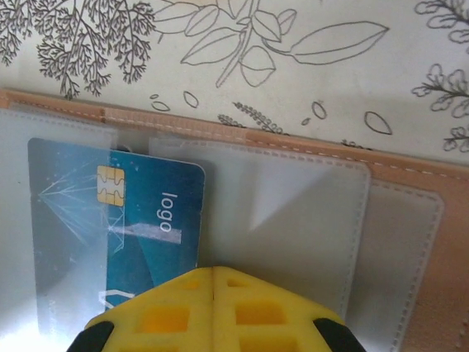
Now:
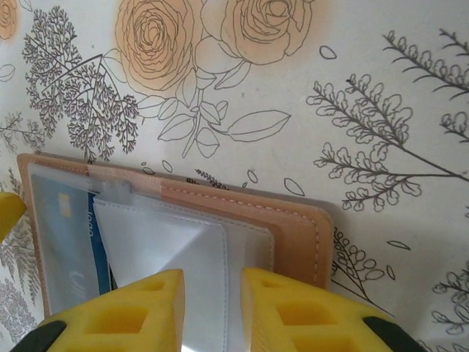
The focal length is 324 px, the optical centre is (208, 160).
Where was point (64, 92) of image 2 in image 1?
[37, 0]
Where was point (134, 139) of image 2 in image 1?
[143, 63]
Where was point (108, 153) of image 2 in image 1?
[100, 83]
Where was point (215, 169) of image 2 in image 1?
[265, 102]
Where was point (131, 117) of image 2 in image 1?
[142, 33]
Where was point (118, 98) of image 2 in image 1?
[124, 7]
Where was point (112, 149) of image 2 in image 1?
[107, 77]
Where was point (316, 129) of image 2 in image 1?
[423, 46]
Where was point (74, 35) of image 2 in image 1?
out of view
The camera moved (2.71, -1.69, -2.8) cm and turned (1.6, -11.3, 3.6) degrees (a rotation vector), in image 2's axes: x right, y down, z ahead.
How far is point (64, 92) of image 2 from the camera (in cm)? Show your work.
In image 1: (37, 0)
Lens distortion: small
Corrected for the turn = (37, 0) rotated by (-1.6, 11.3, -3.6) degrees = (105, 31)
Disparity in y = 31 - 92 = -61 px
Pixels from centre = 31 - 160 = -129 px
Depth = (focal length * move down - pixels from centre * move ahead) / disparity = (324 * (-1.69) - (-129) * (-2.8)) / (-61) = (-547.56 - 361.2) / (-61) = -908.76 / (-61) = 14.9 cm
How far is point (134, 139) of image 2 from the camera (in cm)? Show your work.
In image 1: (143, 63)
Lens distortion: small
Corrected for the turn = (143, 63) rotated by (-1.6, 11.3, -3.6) degrees = (202, 77)
Disparity in x = 202 - 134 = 68 px
Pixels from centre = 202 - 208 = -6 px
Depth = (focal length * move right - pixels from centre * move ahead) / disparity = (324 * 2.71 - (-6) * (-2.8)) / 68 = (878.04 - 16.8) / 68 = 861.24 / 68 = 12.7 cm
